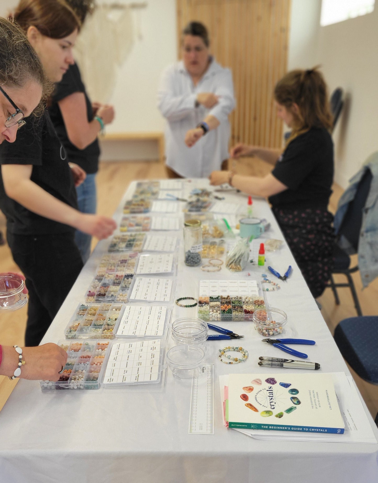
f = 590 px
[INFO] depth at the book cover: 1.084 metres
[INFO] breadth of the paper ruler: 0.044 metres
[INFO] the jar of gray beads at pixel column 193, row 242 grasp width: 0.049 metres
